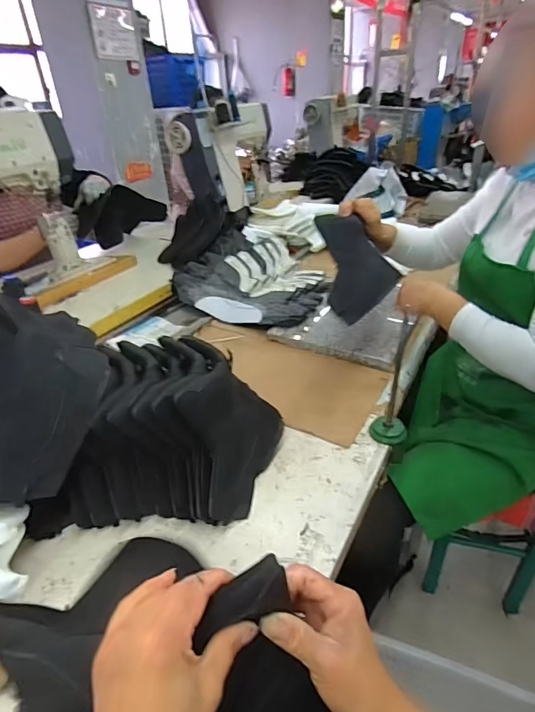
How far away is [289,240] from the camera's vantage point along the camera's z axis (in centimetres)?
156.7

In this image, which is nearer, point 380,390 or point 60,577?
point 60,577

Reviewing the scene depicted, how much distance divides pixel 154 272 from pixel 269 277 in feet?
1.140

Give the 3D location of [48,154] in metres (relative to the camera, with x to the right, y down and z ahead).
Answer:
(-0.574, -0.530, 1.109)

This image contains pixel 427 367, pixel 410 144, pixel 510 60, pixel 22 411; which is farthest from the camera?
pixel 410 144

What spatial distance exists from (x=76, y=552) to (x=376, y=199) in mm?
1626

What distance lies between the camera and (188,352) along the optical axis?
25.07 inches

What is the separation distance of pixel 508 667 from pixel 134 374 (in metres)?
1.180

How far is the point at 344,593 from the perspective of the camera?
0.314m

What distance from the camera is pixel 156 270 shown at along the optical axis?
1.239 m

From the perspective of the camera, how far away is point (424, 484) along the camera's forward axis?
0.784 meters

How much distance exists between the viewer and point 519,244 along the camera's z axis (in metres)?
0.734

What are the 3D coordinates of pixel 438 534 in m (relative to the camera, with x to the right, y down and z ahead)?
(0.332, 0.345, 0.818)

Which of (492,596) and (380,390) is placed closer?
(380,390)

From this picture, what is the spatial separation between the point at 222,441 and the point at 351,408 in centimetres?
27.5

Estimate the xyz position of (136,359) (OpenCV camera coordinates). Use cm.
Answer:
(-20.5, 0.6, 66.0)

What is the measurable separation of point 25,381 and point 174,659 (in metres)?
0.418

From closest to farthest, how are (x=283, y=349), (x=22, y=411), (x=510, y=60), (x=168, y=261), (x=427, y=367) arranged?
(x=22, y=411) → (x=510, y=60) → (x=283, y=349) → (x=427, y=367) → (x=168, y=261)

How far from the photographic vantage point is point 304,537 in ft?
1.857

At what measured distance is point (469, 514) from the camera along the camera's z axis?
2.672ft

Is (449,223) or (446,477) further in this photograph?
(449,223)

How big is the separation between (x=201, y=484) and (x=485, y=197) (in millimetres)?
789

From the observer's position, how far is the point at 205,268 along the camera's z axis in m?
1.160
